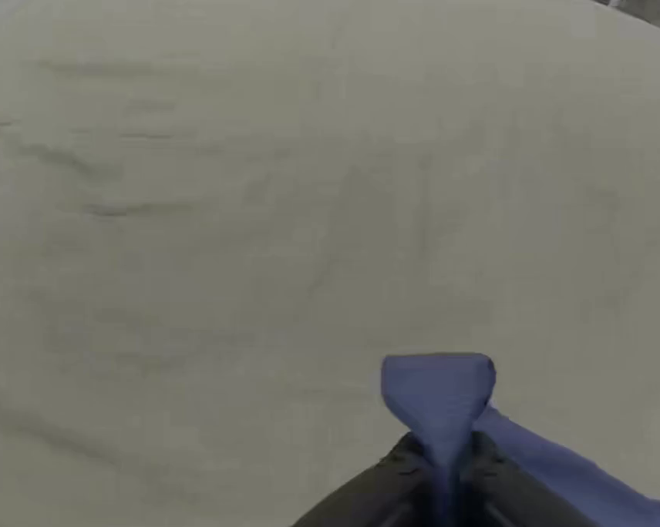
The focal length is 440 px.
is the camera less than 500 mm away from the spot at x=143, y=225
Yes.

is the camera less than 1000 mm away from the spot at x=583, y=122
Yes.

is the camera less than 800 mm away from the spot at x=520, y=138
Yes.

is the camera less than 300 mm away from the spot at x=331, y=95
No.

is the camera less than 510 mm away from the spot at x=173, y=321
Yes.

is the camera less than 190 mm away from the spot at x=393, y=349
No.

